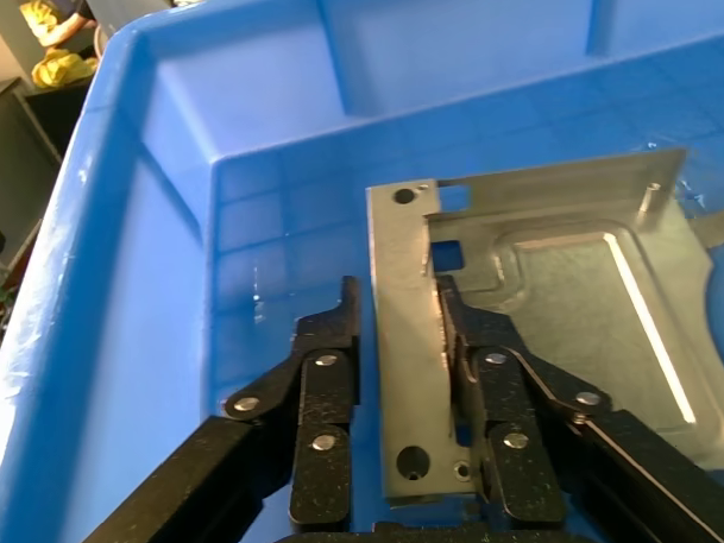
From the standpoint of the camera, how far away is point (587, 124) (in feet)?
0.895

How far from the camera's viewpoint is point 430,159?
279 mm

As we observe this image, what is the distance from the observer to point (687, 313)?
17.6 centimetres

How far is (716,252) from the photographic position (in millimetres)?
201

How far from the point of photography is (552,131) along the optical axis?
0.902 feet

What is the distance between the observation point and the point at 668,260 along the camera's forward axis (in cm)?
19.1

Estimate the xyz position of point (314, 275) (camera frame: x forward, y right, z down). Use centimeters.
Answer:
(23.8, -2.2, 0.2)

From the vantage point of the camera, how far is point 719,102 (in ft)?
0.862

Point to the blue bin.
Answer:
(130, 263)

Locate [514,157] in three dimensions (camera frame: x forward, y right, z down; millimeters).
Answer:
(267, 78, -59)

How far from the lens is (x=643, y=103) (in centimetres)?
27.4
